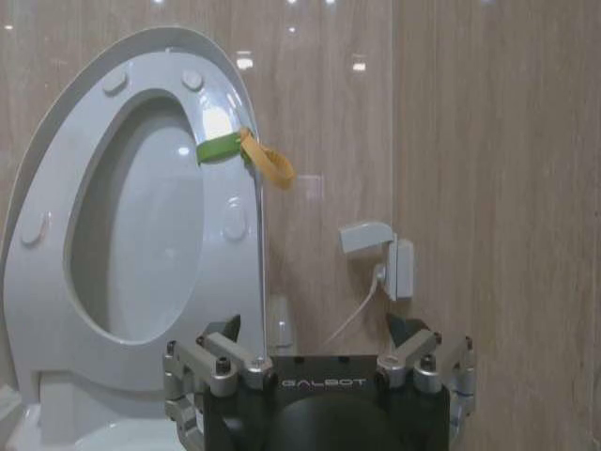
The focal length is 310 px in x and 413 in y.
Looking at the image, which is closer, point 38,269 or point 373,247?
point 38,269

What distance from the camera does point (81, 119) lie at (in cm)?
50.2

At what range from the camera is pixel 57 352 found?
435 millimetres

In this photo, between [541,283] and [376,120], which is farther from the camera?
[376,120]

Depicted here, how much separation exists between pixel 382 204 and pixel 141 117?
571mm

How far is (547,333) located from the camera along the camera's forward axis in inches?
11.89

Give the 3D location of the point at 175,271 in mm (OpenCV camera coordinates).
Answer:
(-206, 53, 494)

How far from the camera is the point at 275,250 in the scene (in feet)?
2.645

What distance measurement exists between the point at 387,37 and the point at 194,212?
62.3 centimetres

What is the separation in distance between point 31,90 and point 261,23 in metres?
0.615

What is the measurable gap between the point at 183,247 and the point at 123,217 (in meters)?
0.115

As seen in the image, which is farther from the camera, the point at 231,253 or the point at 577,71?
the point at 231,253

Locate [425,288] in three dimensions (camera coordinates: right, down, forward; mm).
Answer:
(238, 88, 585)

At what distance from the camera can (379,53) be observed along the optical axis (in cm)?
80.9

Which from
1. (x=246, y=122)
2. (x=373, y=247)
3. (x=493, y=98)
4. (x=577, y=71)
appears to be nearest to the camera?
(x=577, y=71)

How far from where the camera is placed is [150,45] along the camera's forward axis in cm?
57.3

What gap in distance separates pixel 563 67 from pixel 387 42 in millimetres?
578

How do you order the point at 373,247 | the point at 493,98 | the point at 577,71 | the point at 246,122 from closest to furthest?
the point at 577,71, the point at 493,98, the point at 246,122, the point at 373,247

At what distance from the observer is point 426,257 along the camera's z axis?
0.583 m

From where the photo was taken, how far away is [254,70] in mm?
811

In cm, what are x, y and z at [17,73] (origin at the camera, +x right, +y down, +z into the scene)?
(-74.2, -30.0, 79.7)

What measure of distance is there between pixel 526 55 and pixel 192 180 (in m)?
0.475

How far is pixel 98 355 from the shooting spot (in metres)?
0.425
